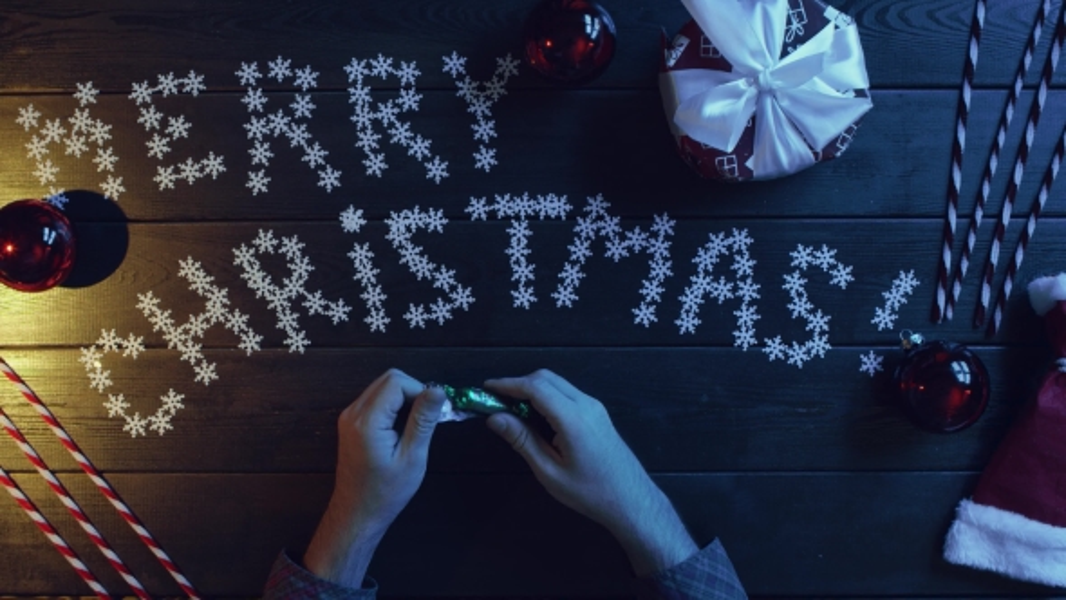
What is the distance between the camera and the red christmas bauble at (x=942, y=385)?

78.6 centimetres

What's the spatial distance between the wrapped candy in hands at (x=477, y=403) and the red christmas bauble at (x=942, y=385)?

33.9 centimetres

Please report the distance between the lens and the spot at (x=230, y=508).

85.8 centimetres

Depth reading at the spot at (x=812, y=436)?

84.5 centimetres

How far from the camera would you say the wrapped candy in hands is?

78.3 centimetres

